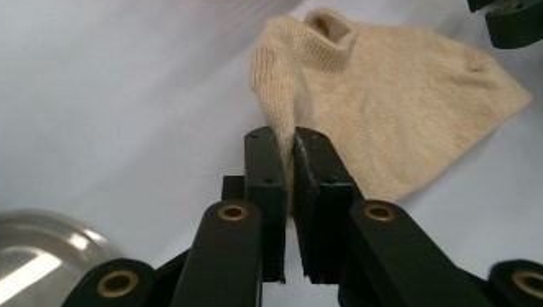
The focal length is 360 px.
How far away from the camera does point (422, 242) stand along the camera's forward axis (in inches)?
2.62

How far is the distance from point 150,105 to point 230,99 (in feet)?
0.114

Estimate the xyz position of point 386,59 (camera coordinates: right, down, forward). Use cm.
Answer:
(5.6, -4.6, 17.7)

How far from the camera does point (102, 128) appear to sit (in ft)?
0.443

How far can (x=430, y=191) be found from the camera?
167 millimetres

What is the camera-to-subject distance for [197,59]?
6.29 inches

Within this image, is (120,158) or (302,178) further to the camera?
(120,158)

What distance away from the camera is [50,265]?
111mm

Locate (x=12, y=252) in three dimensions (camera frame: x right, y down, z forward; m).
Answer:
(-0.085, 0.032, 0.109)

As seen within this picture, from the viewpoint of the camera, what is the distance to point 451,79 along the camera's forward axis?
0.178m

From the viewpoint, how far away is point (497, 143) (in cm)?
19.1

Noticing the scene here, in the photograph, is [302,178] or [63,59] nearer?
[302,178]

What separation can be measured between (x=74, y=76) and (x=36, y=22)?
32mm

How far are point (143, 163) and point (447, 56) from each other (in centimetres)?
15.4

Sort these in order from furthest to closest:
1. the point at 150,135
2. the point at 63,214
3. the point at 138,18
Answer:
the point at 138,18 → the point at 150,135 → the point at 63,214

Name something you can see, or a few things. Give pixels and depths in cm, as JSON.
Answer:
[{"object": "beige knitted ankle sock", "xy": [384, 94], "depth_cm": 16.8}, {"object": "pale tabletop", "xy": [64, 79], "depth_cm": 13.8}]

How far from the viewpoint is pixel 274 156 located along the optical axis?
0.303ft

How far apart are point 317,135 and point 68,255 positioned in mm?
91
